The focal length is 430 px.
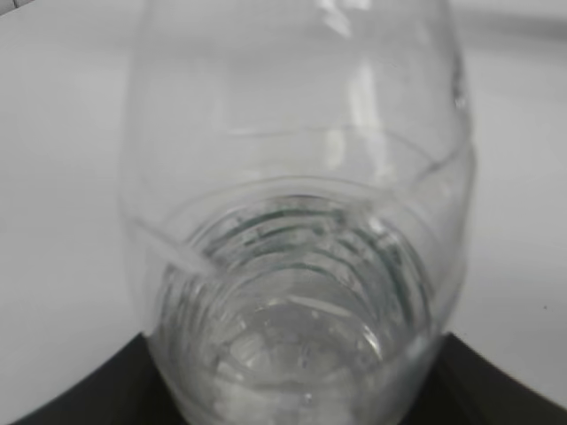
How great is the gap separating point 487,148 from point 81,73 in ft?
0.955

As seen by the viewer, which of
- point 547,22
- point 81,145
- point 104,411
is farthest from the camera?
point 547,22

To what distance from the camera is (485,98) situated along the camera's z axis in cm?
30.1

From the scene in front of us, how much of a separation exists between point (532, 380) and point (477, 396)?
0.116 metres

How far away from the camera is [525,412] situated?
2.65 inches

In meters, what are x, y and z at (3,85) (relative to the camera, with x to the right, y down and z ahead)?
(-0.203, -0.082, 0.319)

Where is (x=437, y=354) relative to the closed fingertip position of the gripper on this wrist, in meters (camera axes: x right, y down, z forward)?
(0.028, -0.004, -0.033)

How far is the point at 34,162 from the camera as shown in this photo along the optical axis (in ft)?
0.842

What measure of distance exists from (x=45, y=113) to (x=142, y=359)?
26.0 centimetres

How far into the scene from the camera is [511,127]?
0.277 m

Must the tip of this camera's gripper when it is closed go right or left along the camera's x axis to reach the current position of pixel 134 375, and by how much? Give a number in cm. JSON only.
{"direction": "left", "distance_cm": 3.0}

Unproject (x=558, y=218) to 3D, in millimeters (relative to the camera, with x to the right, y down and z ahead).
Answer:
(139, 10, 222)

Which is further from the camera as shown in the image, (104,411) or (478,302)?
(478,302)

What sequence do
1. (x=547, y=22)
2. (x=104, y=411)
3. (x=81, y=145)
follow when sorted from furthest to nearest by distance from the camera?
(x=547, y=22) > (x=81, y=145) > (x=104, y=411)

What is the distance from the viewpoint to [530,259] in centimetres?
20.3

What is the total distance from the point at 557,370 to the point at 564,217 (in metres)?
0.088

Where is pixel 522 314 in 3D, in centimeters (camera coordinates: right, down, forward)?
(9.9, 4.9, 18.3)

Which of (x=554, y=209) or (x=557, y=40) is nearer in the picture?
(x=554, y=209)

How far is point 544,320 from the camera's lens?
0.181 meters

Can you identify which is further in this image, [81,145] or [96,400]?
[81,145]

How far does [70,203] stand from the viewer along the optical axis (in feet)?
0.778

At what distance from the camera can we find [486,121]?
281 millimetres

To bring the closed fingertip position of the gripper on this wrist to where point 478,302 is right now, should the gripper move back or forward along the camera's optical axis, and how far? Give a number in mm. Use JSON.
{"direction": "forward", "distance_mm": 67}

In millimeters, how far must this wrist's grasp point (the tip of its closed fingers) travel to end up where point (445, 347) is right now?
43

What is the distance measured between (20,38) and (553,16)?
470mm

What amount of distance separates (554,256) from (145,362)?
19.4 cm

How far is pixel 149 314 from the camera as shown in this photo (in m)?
0.196
